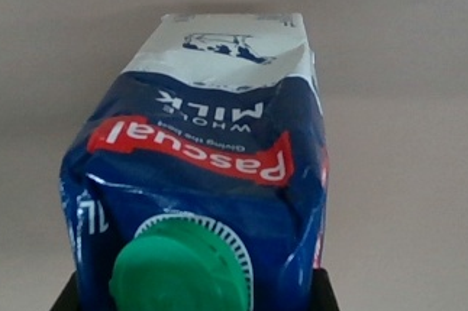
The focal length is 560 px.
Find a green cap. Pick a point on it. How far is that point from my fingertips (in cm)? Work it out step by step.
Where the fingertips would meet: pixel (200, 292), depth ≈ 16.4 cm
Green cap: pixel (180, 292), depth ≈ 12.2 cm
Ahead = object depth - fingertip depth = 12.2 - 16.4 = -4.2 cm
Right of the fingertips ≈ -0.2 cm
Down from the fingertips ≈ -1.5 cm
Straight-line distance = √(ahead² + right² + down²) = √((-4.2)² + (-0.2)² + (-1.5)²) = 4.5 cm
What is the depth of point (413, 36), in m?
0.36
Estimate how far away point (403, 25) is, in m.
0.36
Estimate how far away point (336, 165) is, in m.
0.41
